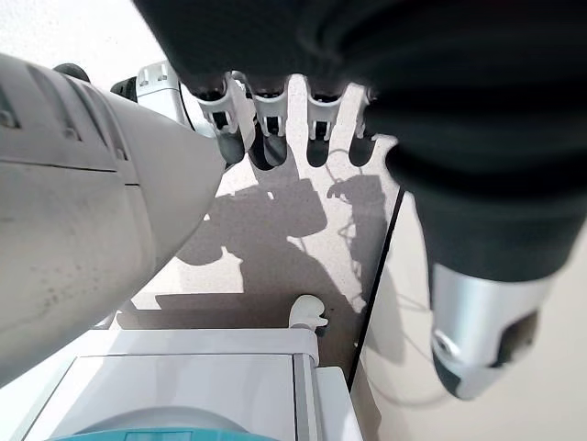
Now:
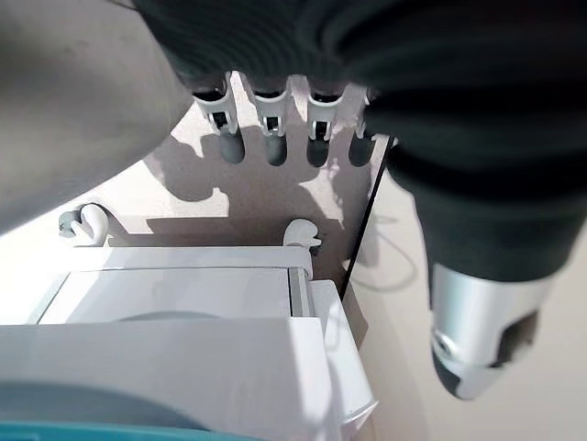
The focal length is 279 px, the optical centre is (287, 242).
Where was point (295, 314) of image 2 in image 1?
[299, 413]
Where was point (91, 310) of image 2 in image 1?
[90, 405]
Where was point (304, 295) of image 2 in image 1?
[310, 387]
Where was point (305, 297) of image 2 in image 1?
[311, 389]
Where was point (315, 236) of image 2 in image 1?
[321, 315]
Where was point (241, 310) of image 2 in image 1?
[242, 406]
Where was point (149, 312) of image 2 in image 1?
[148, 408]
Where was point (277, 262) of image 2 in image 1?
[282, 347]
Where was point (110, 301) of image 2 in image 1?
[110, 394]
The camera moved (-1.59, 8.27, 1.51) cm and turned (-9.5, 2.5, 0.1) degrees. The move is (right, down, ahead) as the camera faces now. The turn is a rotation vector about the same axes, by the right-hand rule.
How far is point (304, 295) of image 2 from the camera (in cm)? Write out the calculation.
Match in image 1: (310, 387)
Lens distortion: small
With the camera's turn undone = (310, 387) rotated by (9.5, -2.5, -0.1) degrees = (297, 332)
Disparity in y = 332 − 295 = 37 px
Pixels from centre = 332 − 242 = 90 px
Depth = (focal length × move down − pixels from centre × move ahead) / disparity = (279 × 8.27 − 90 × 1.51) / 37 = (2307.33 − 135.9) / 37 = 2171.43 / 37 = 58.7 cm
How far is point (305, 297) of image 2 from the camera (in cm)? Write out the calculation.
Match in image 1: (311, 389)
Lens distortion: small
With the camera's turn undone = (311, 389) rotated by (9.5, -2.5, -0.1) degrees = (298, 334)
Disparity in y = 334 − 297 = 37 px
Pixels from centre = 334 − 242 = 92 px
Depth = (focal length × move down − pixels from centre × move ahead) / disparity = (279 × 8.27 − 92 × 1.51) / 37 = (2307.33 − 138.92) / 37 = 2168.41 / 37 = 58.6 cm
